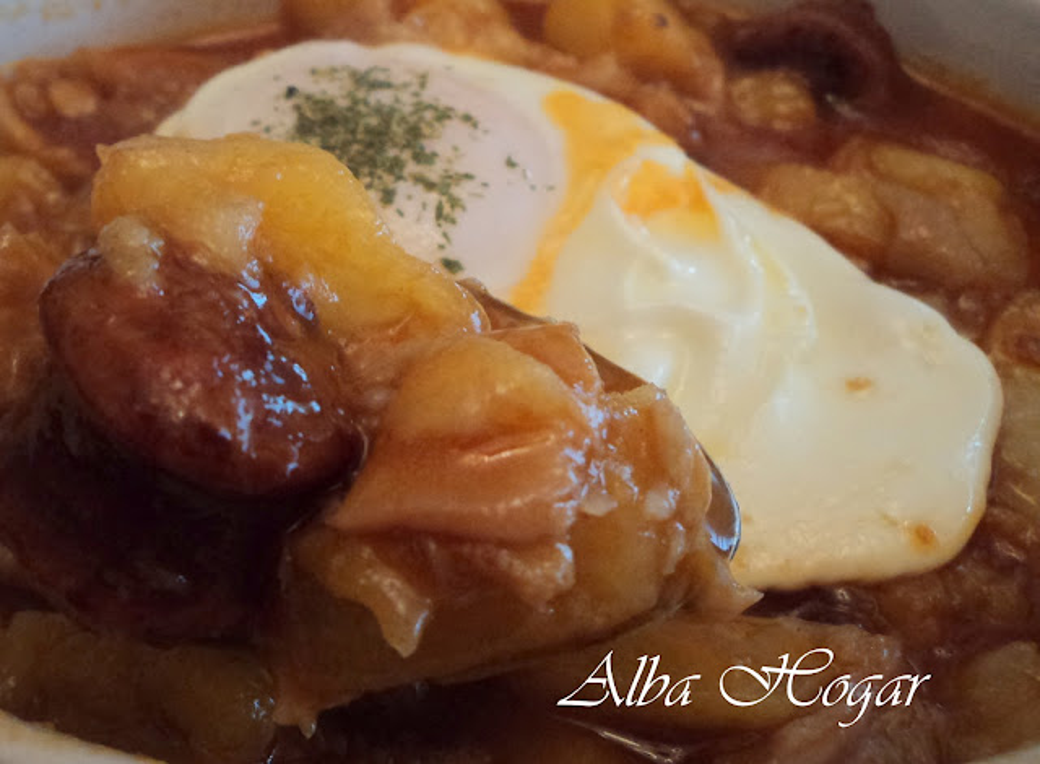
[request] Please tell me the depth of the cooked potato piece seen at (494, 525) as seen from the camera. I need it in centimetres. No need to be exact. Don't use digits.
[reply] twelve centimetres
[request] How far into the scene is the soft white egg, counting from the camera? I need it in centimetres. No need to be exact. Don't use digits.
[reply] seventeen centimetres
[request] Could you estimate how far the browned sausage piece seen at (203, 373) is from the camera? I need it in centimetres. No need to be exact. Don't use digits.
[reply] twelve centimetres
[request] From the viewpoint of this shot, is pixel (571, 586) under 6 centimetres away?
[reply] no
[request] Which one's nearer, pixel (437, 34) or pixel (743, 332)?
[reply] pixel (743, 332)
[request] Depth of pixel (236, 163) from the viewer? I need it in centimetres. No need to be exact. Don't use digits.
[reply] thirteen centimetres
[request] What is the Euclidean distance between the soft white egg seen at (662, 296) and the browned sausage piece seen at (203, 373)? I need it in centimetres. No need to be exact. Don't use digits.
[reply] seven centimetres
